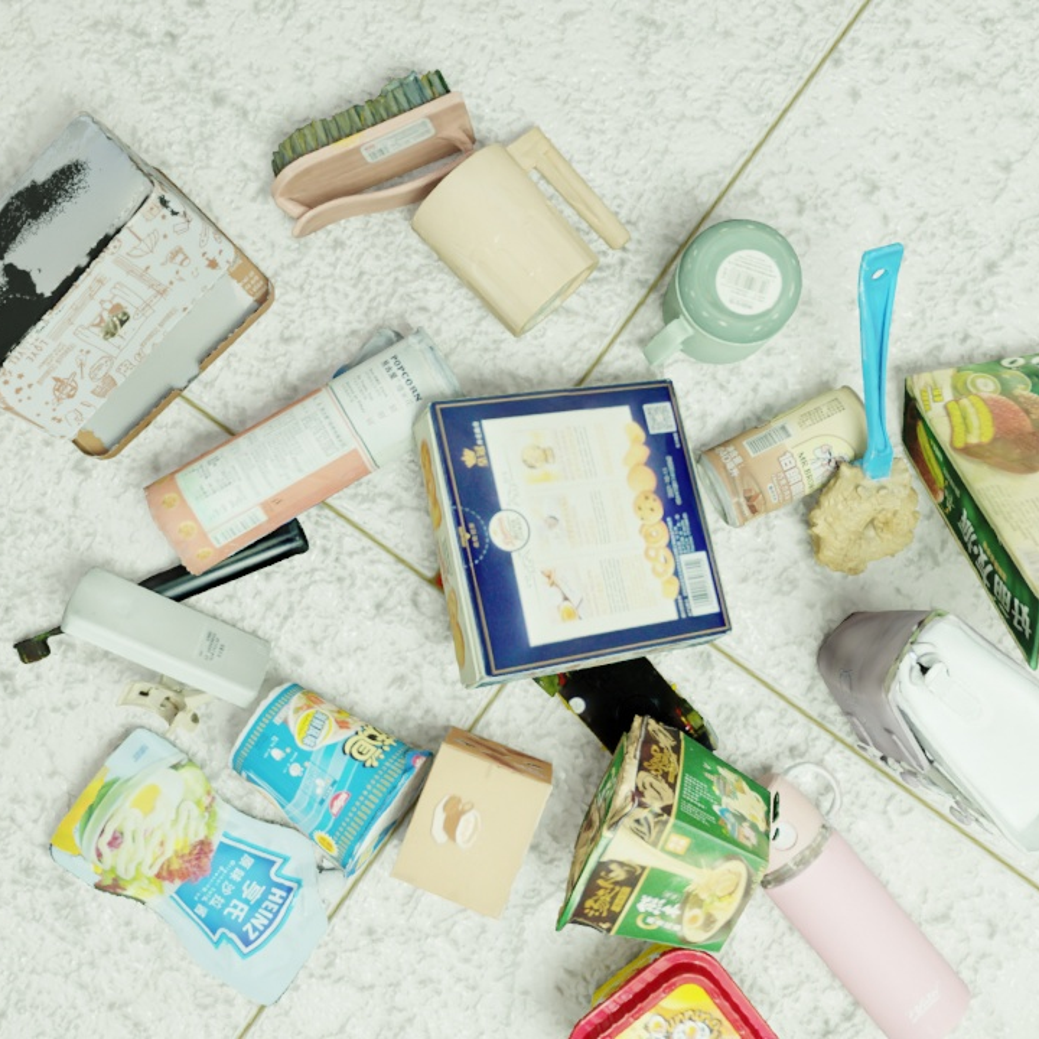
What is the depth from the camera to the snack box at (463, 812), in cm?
87.9
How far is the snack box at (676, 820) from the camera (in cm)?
83.7
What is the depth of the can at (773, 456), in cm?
90.8
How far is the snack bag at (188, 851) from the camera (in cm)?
90.4
